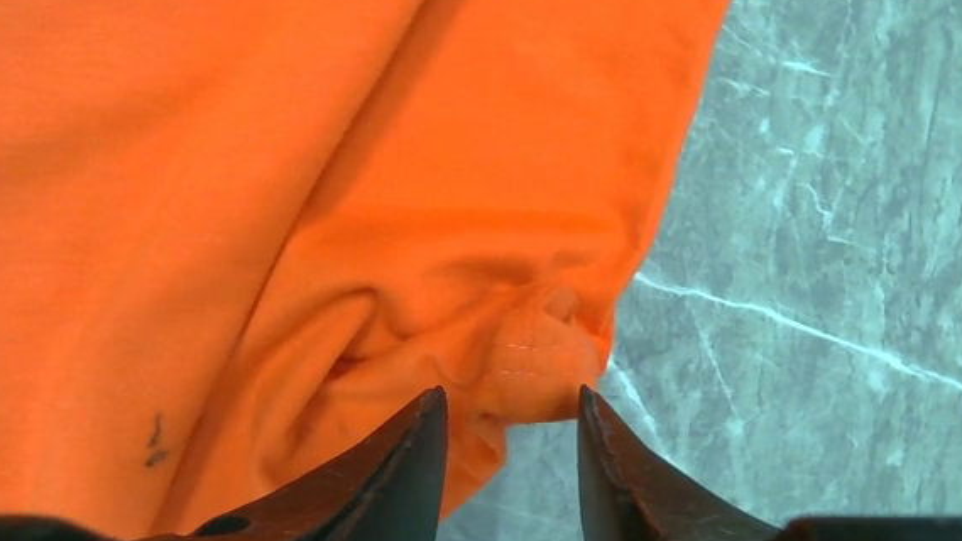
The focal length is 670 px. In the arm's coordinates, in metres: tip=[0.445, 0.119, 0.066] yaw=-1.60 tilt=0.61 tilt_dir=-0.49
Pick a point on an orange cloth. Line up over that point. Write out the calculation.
Orange cloth: pixel (313, 171)
Spot straight below the gripper: (492, 379)
Error right in the picture ≈ -0.036 m
Error up in the picture ≈ 0.050 m
Picture right, in the arm's axes = (cos(yaw), sin(yaw)) = (cos(-1.60), sin(-1.60)) = (-0.029, -1.000)
Picture up, in the arm's axes = (-sin(yaw), cos(yaw)) = (1.000, -0.029)
Move = error right × picture right + error up × picture up = -0.036 × (-0.029, -1.000) + 0.050 × (1.000, -0.029) = (0.051, 0.035) m
New position = tip + move = (0.445, 0.119) + (0.051, 0.035) = (0.496, 0.154) m
Distance to move = √(0.051² + 0.035²) = 0.062 m
Already lined up (within 0.02 m)? 0.062 ≥ 0.02, so no
